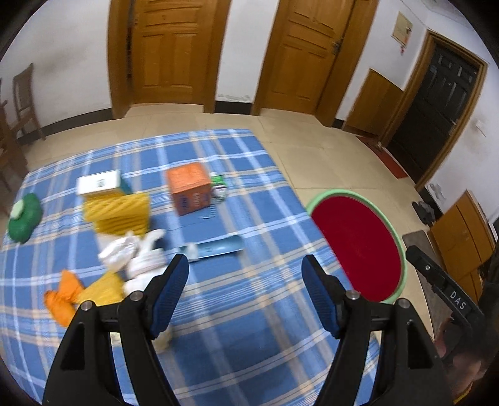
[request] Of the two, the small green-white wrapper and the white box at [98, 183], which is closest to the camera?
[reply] the white box
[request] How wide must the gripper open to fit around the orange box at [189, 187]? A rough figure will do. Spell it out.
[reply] two inches
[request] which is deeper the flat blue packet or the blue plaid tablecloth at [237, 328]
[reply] the flat blue packet
